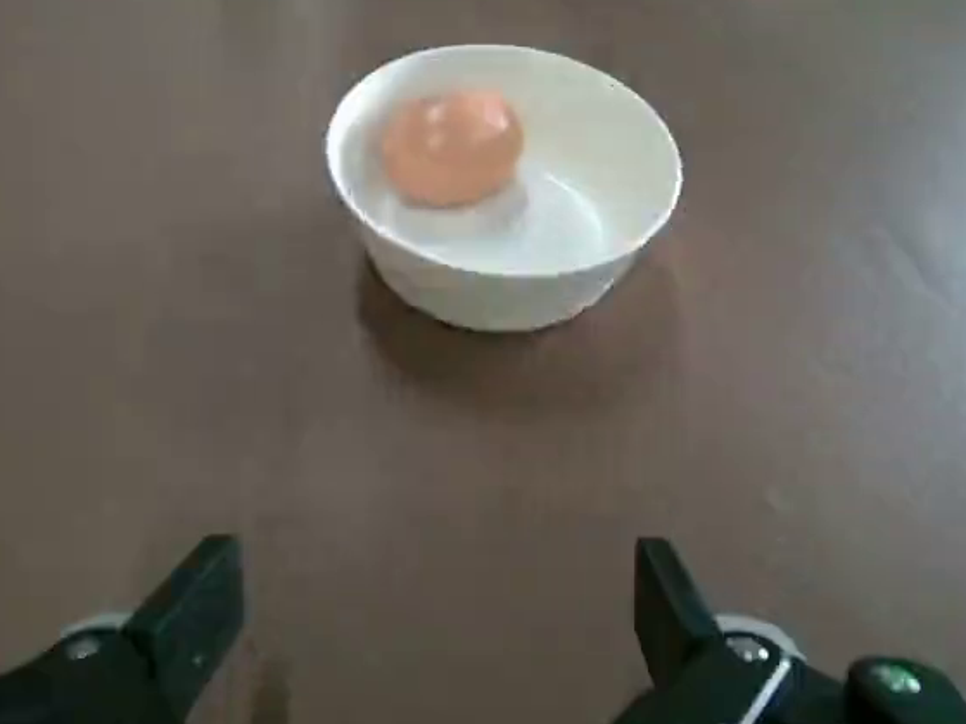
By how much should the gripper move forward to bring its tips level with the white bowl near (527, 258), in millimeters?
110 millimeters
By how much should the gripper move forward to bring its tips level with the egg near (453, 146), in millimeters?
104 millimeters
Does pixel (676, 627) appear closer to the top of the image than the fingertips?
no
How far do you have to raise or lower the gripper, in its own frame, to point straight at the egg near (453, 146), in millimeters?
106 millimeters up
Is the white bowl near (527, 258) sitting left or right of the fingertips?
right
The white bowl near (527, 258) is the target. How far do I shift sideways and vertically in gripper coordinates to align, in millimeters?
25 millimeters right, 64 millimeters up
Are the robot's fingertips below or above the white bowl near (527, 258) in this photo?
below
